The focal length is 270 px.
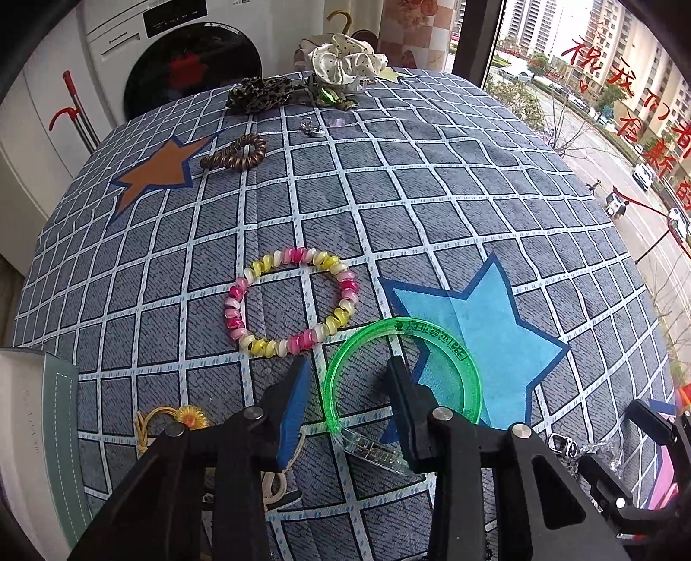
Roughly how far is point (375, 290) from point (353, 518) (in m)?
0.122

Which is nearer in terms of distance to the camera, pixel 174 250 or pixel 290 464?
pixel 290 464

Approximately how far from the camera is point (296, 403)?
90 mm

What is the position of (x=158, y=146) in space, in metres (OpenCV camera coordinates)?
(-0.245, -0.193, 0.238)

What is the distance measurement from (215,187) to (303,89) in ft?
0.601

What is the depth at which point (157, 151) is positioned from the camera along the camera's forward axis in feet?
0.757

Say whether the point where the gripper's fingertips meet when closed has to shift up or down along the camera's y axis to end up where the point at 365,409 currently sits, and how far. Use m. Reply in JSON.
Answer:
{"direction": "down", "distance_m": 0.020}

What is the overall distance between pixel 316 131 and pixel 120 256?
213mm

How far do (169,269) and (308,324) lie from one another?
108 mm

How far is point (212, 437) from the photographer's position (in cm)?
6.8

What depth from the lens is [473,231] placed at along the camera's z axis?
171 mm

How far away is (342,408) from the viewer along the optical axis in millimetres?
120

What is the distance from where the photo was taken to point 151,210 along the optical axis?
180 mm

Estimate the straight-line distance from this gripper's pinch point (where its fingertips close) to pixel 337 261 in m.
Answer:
0.058

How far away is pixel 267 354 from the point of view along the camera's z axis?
4.98 inches

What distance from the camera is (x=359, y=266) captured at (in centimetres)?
15.6

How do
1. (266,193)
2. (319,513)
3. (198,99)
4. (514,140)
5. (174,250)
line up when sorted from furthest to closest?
1. (198,99)
2. (514,140)
3. (266,193)
4. (174,250)
5. (319,513)

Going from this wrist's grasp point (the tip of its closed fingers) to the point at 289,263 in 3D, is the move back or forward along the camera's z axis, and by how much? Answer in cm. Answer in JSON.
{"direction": "forward", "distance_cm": 2.5}

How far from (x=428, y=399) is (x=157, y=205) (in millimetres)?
251

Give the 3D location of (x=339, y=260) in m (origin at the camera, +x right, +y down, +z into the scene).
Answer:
(-0.005, -0.020, 0.153)

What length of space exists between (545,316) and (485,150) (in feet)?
0.609

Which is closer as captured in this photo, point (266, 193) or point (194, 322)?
point (194, 322)

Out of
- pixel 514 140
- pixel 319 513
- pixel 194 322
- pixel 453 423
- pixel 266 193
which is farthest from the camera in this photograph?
pixel 514 140

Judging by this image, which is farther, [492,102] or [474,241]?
[492,102]

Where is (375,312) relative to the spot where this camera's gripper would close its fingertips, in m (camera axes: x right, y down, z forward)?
(0.015, -0.025, 0.012)

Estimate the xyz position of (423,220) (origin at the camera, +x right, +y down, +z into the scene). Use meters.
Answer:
(0.052, -0.051, 0.173)

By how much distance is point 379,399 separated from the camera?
0.121 metres
